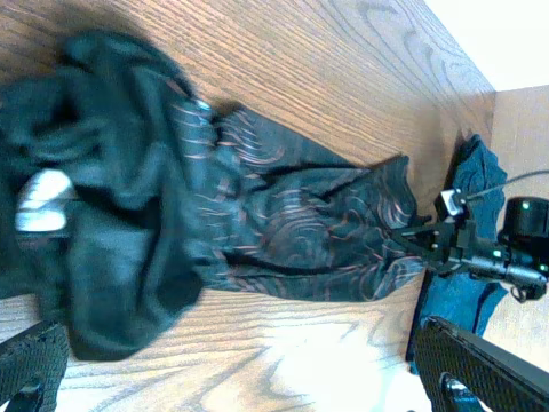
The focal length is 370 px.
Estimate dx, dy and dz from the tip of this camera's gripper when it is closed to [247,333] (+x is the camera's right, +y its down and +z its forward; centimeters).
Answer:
(-1.9, 9.7, 28.5)

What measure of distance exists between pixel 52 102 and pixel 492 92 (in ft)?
3.523

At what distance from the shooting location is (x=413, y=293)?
695 millimetres

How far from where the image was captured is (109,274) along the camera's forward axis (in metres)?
0.232

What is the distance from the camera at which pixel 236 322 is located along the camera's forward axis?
1.202 feet

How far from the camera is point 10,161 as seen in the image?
7.78 inches

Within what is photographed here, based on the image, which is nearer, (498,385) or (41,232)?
(498,385)

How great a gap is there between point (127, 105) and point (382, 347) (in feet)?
1.826

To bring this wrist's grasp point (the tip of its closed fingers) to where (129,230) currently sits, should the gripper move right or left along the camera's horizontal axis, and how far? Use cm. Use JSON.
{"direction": "left", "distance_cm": 8.5}

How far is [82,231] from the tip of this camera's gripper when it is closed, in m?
0.163

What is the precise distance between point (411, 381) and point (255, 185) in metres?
0.567

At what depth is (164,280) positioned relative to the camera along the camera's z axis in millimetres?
259

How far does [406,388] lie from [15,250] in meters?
0.714

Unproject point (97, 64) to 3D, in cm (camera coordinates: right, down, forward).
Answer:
(-10.9, -8.7, 22.0)

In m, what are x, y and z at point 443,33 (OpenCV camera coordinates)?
(0.317, -0.326, 0.728)

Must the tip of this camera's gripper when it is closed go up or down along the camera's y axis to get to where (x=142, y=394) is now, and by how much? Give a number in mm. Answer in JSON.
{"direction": "down", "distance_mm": 119}

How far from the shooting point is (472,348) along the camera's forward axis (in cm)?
7.8

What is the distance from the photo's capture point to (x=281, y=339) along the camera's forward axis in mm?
423

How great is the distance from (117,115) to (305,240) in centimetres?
26.7

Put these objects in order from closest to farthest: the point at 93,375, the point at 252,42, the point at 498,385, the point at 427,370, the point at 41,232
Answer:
the point at 498,385 < the point at 427,370 < the point at 41,232 < the point at 93,375 < the point at 252,42

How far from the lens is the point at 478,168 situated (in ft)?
2.669

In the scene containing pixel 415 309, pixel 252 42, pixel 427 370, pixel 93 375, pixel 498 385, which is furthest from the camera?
pixel 415 309

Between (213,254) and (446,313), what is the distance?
2.065 feet

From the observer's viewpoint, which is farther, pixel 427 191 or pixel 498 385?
pixel 427 191

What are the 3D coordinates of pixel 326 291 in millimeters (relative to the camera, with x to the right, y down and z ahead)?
(63, 105, 467)

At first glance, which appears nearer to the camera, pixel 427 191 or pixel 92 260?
pixel 92 260

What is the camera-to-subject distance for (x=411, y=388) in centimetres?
72.2
